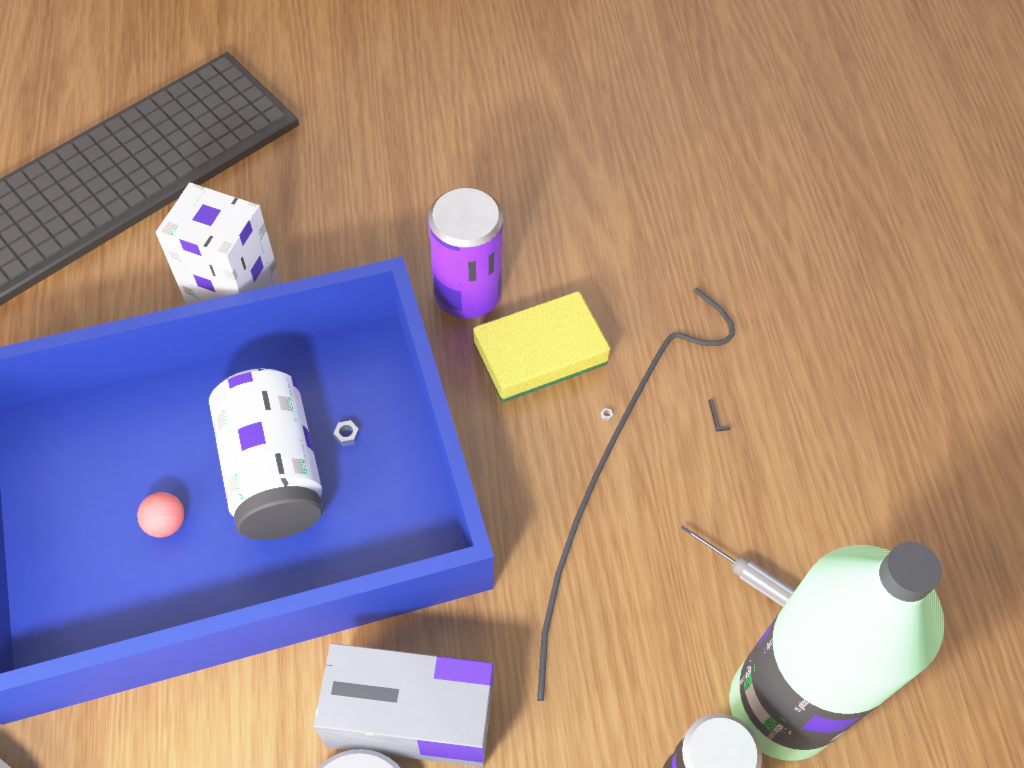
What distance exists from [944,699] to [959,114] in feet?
2.12

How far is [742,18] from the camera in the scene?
4.175 feet

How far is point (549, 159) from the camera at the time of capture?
3.813 ft

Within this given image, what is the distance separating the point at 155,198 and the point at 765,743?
0.77 metres

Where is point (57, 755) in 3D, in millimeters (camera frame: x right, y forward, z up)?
(-351, 855, -287)

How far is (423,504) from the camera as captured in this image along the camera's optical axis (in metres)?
0.96

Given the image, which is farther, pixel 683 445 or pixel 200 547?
pixel 683 445

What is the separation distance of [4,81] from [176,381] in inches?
17.59

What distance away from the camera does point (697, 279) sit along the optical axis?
1.09m

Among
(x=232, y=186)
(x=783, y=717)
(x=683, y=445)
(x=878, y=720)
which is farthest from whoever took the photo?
(x=232, y=186)

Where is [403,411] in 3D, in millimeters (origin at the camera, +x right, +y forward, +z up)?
(-99, 1007, -25)

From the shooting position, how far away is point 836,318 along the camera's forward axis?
42.11 inches

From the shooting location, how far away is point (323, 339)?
104.3 centimetres

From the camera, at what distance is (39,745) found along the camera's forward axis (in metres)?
0.86

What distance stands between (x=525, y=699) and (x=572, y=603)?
8.9cm

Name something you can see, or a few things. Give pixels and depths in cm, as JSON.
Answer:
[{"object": "box", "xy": [216, 245], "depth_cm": 95.3}, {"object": "can", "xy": [466, 252], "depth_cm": 96.4}]

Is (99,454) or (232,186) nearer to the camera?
(99,454)

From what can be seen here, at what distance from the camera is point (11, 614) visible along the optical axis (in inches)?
35.68
